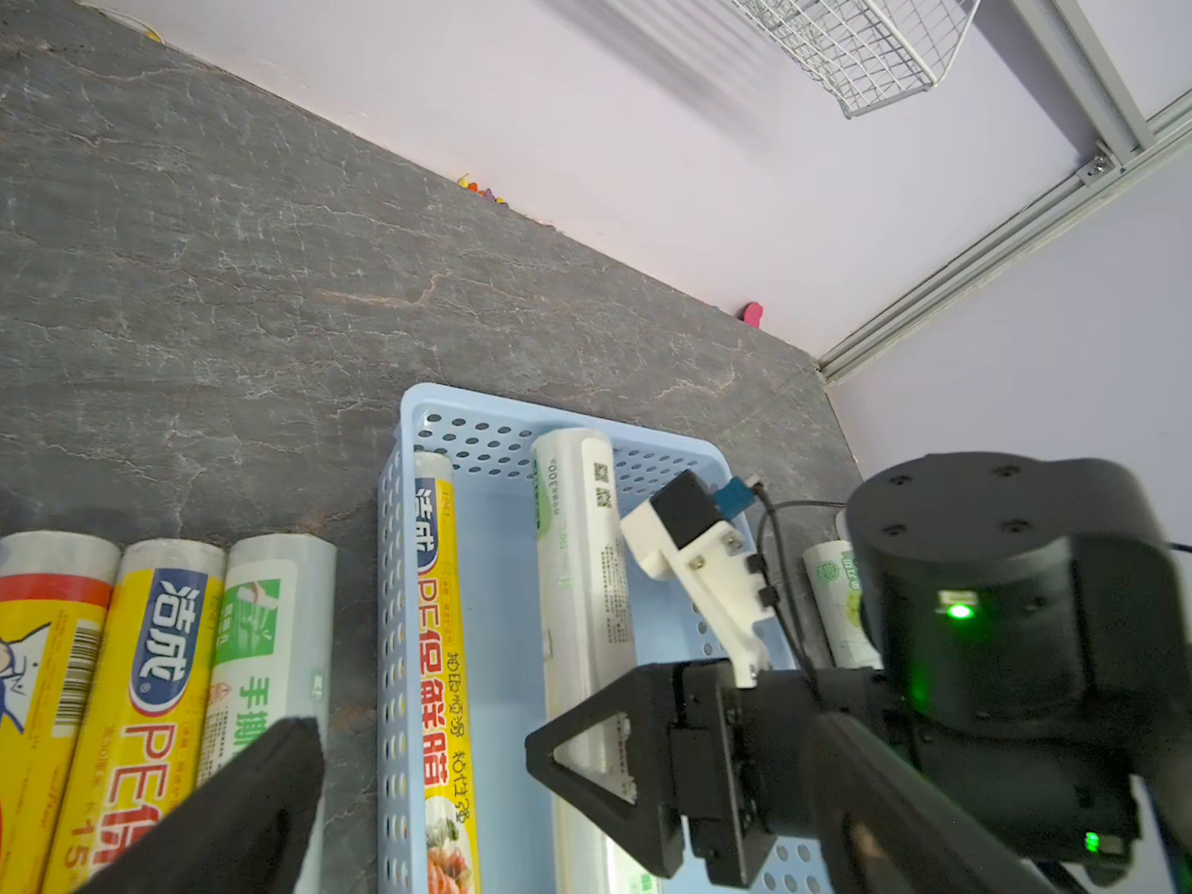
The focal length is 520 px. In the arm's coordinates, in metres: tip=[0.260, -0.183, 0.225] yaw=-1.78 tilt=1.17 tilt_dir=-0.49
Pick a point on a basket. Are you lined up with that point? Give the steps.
Basket: pixel (483, 429)
Spot straight below the gripper: (310, 806)
Offset right in the image ≈ 0.040 m
Offset up in the image ≈ 0.176 m
Image right, in the arm's axes = (cos(yaw), sin(yaw)) = (cos(-1.78), sin(-1.78)) = (-0.208, -0.978)
Image up, in the arm's axes = (-sin(yaw), cos(yaw)) = (0.978, -0.208)
Move = offset right · image right + offset up · image up = 0.040 · (-0.208, -0.978) + 0.176 · (0.978, -0.208) = (0.164, -0.076) m
Goal = tip + move = (0.260, -0.183) + (0.164, -0.076) = (0.424, -0.259) m
Distance to move = √(0.164² + (-0.076)²) = 0.181 m
Lined up (within 0.02 m)? 0.181 ≥ 0.02, so no
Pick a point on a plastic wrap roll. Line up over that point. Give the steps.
Plastic wrap roll: pixel (136, 757)
Spot straight below the gripper: (310, 806)
Offset right in the image ≈ -0.071 m
Offset up in the image ≈ 0.011 m
Image right, in the arm's axes = (cos(yaw), sin(yaw)) = (cos(-1.78), sin(-1.78)) = (-0.208, -0.978)
Image up, in the arm's axes = (-sin(yaw), cos(yaw)) = (0.978, -0.208)
Move = offset right · image right + offset up · image up = -0.071 · (-0.208, -0.978) + 0.011 · (0.978, -0.208) = (0.026, 0.067) m
Goal = tip + move = (0.260, -0.183) + (0.026, 0.067) = (0.286, -0.116) m
Distance to move = √(0.026² + 0.067²) = 0.072 m
Lined up already (within 0.02 m)? 0.072 ≥ 0.02, so no
